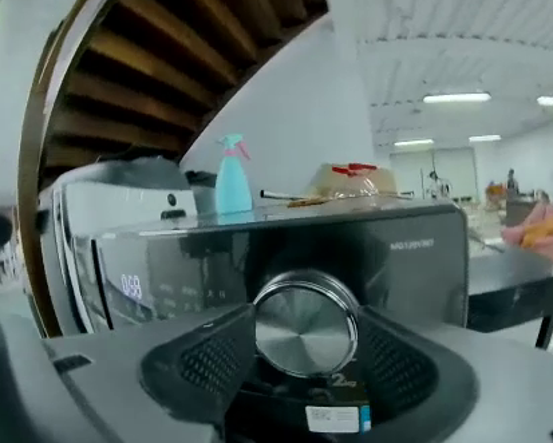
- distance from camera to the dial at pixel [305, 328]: 9.6 cm
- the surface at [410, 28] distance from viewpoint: 133.5 cm
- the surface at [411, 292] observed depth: 9.7 cm
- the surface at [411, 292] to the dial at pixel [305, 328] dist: 6.3 cm
